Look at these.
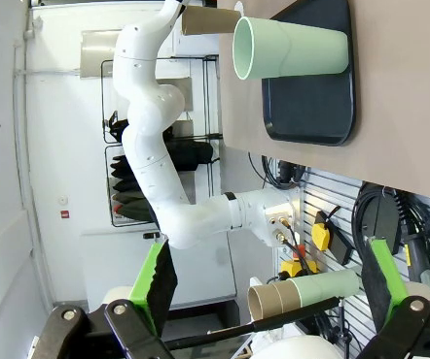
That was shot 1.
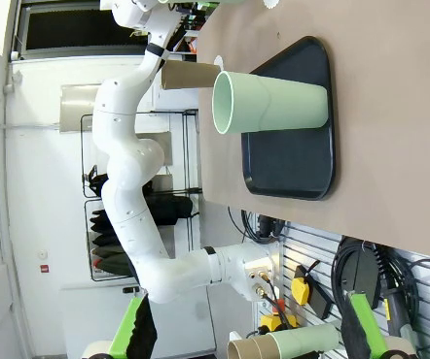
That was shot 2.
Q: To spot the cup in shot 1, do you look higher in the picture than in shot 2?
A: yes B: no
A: A
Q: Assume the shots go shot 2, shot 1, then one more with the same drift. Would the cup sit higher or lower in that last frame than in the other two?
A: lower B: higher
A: B
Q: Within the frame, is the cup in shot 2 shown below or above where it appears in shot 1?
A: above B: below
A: B
